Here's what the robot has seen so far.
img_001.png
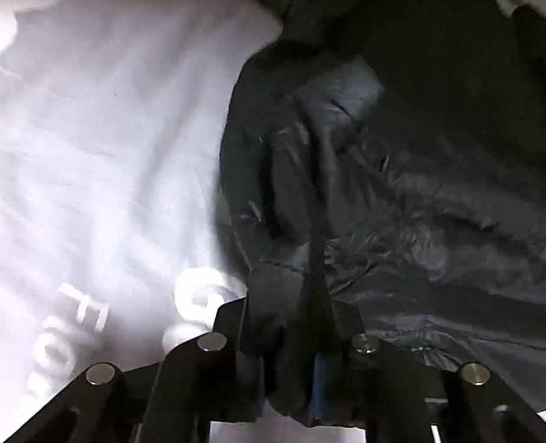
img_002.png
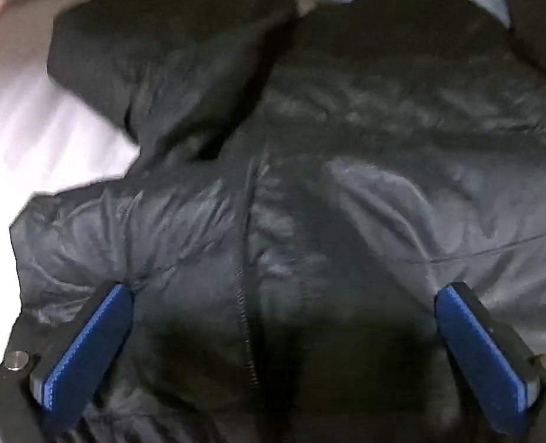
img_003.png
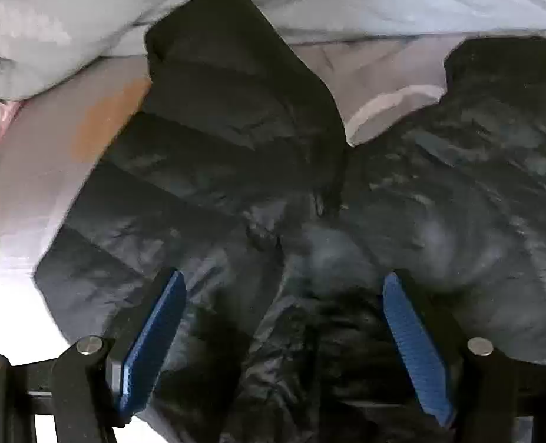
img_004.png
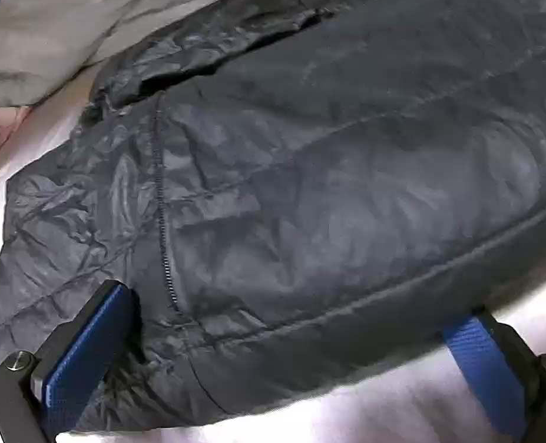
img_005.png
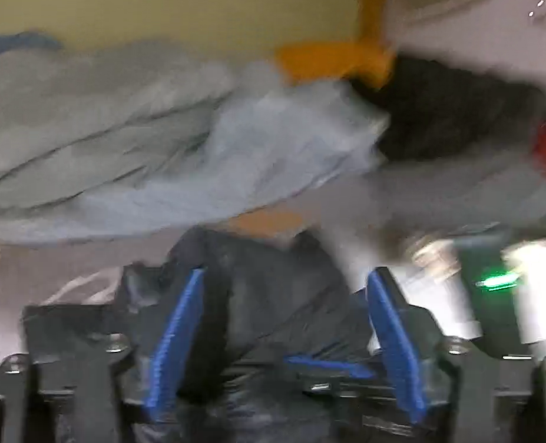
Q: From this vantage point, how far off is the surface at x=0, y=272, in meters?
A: 0.432 meters
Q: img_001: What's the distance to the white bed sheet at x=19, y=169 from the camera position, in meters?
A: 0.146 meters
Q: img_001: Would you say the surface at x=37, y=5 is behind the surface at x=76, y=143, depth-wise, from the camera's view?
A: yes
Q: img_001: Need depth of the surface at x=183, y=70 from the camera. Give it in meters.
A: 0.224 meters
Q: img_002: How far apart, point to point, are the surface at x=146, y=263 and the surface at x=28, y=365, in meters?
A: 0.072 meters
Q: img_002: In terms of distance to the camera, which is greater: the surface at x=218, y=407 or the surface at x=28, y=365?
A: the surface at x=218, y=407
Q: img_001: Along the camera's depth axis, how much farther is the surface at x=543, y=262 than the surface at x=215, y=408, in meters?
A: 0.139 meters
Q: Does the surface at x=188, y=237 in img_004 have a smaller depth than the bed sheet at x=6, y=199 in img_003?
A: yes
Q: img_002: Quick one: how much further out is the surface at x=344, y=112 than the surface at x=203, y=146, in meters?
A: 0.031 meters
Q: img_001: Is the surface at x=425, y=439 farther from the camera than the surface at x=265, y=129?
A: no
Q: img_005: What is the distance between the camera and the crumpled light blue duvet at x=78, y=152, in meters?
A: 0.596 meters
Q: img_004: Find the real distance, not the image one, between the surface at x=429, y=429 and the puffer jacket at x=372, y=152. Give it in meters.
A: 0.076 meters
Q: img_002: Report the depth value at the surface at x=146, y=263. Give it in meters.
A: 0.134 meters
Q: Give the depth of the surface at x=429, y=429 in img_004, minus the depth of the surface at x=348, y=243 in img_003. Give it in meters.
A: -0.107 meters
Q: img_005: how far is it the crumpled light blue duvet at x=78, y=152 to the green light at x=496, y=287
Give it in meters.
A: 0.670 meters
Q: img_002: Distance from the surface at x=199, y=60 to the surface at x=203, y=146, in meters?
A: 0.052 meters
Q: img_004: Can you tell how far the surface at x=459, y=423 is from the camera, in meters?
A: 0.076 meters
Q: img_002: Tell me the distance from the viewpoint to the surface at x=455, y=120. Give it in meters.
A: 0.204 meters
